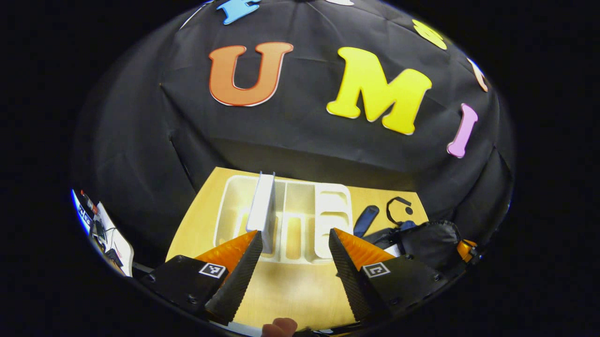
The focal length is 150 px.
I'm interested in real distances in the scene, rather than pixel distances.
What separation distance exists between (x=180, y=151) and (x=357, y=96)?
879mm

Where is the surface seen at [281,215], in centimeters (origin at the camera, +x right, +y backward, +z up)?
(-6.1, -49.0, -17.5)

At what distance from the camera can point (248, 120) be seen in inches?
19.70

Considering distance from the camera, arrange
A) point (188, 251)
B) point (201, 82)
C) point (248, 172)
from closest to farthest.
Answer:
point (188, 251)
point (201, 82)
point (248, 172)

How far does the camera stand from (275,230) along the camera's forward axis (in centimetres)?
44.7

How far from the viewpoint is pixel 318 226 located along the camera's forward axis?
31.7cm

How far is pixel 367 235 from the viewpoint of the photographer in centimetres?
43.6

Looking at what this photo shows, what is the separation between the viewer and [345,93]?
38.8 centimetres

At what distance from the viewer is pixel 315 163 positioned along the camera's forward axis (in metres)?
0.587

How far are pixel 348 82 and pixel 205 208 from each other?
0.680 m

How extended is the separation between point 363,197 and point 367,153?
22.7cm

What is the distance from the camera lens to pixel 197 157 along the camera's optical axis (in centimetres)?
65.5

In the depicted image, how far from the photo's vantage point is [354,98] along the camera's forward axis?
39.1cm

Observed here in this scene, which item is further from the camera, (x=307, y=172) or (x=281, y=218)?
(x=307, y=172)

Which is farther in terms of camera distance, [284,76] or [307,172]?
[307,172]

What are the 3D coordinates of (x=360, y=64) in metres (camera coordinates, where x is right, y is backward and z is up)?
(0.184, -0.306, 0.361)

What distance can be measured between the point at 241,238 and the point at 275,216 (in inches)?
14.72

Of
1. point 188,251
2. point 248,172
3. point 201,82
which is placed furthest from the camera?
point 248,172

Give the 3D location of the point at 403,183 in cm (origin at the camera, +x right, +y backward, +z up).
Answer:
(50.3, -58.6, -7.2)

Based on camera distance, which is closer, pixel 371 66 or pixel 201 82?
pixel 371 66

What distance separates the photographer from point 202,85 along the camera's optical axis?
40.2 cm

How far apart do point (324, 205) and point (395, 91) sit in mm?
462

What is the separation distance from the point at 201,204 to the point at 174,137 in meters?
0.455
